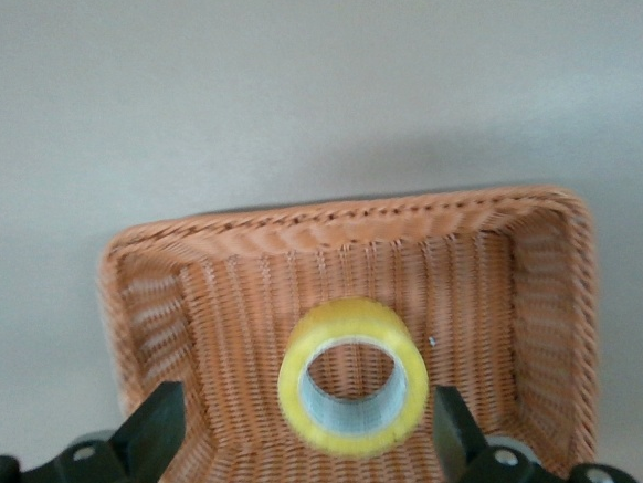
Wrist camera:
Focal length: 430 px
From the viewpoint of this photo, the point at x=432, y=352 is 0.364 metres away.
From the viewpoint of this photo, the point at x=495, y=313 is 0.357 metres away.
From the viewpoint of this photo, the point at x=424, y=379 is 0.318 metres away.
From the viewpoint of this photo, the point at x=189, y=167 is 0.344 metres away.
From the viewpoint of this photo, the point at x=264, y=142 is 0.340 metres away.
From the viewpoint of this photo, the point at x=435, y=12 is 0.323 metres away.
